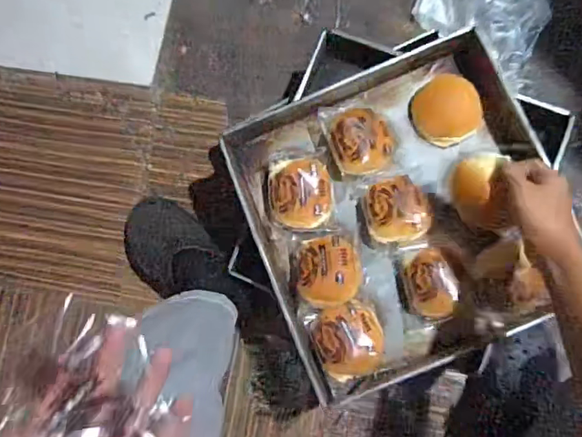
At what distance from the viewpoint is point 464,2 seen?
0.90m

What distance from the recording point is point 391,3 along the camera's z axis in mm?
950

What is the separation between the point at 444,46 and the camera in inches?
28.97

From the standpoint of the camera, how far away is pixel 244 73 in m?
0.97

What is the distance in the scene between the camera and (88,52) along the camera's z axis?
1.25m

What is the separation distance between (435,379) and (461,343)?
13.0 centimetres

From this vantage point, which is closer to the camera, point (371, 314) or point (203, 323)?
point (203, 323)

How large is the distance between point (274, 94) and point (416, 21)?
295 mm

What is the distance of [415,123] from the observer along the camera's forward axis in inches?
30.68

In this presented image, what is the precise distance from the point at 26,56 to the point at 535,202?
1.17 metres

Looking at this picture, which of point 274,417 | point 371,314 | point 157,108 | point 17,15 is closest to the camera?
point 371,314

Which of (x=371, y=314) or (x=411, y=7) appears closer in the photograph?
(x=371, y=314)

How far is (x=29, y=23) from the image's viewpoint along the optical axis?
3.925ft

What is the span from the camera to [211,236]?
3.145 feet

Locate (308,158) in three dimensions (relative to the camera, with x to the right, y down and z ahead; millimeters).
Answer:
(26, -89, 756)

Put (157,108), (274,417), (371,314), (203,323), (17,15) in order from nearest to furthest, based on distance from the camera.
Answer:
(203,323) < (371,314) < (274,417) < (157,108) < (17,15)

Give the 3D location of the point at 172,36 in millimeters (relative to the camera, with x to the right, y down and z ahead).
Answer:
(-224, -345, 984)

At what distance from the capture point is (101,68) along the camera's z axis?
126.8 cm

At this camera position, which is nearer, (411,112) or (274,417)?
(411,112)

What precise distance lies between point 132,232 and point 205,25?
41.3 centimetres

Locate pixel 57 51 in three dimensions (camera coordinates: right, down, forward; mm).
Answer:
(-548, -393, 1235)

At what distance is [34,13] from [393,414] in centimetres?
114.6

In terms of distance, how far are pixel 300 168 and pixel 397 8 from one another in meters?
0.42
